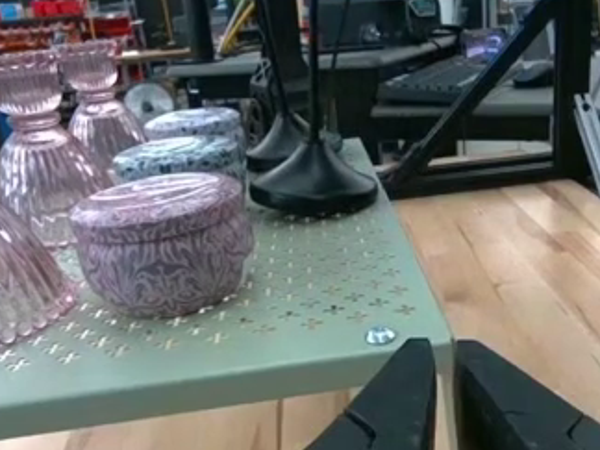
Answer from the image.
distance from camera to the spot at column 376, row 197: 0.313 m
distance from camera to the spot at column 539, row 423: 0.068 m
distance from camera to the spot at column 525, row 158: 0.812 m
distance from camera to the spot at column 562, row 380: 0.367 m
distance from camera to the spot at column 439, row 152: 0.858 m
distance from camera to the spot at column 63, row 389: 0.192 m
